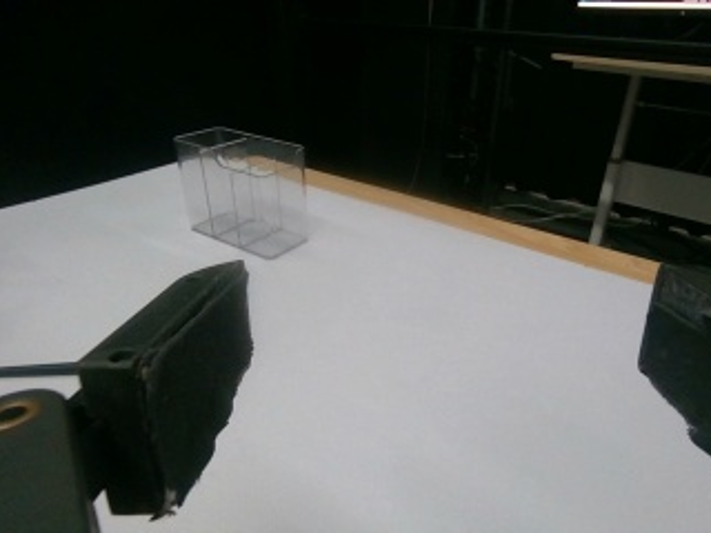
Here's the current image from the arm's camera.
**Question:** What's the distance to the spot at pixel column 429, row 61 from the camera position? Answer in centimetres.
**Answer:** 146.9 centimetres

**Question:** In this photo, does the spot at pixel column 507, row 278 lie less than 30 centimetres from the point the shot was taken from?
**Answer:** no

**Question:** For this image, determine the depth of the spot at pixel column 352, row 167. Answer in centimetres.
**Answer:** 166.6 centimetres

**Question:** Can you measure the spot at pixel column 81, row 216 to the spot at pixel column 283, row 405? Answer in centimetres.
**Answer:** 40.2 centimetres

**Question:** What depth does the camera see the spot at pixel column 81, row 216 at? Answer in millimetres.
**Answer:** 578 millimetres

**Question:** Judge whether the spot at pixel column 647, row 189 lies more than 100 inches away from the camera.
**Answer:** no

